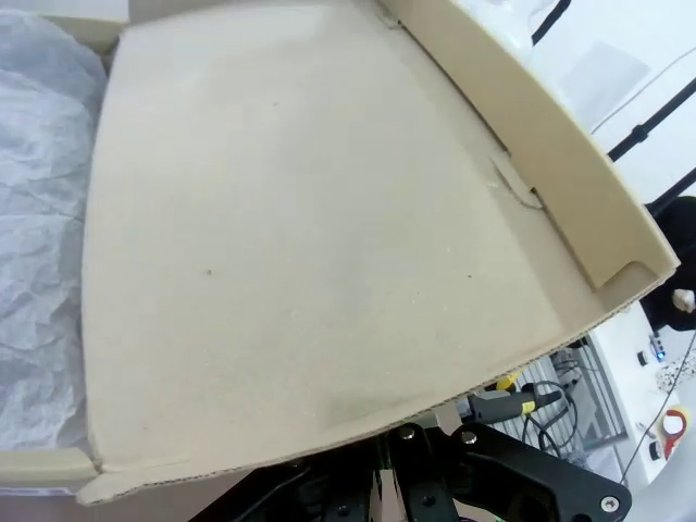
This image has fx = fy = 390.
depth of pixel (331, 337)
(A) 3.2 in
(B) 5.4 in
B
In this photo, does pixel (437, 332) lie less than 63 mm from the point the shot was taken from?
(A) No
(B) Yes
A
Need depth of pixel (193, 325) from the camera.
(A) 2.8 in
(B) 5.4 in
B
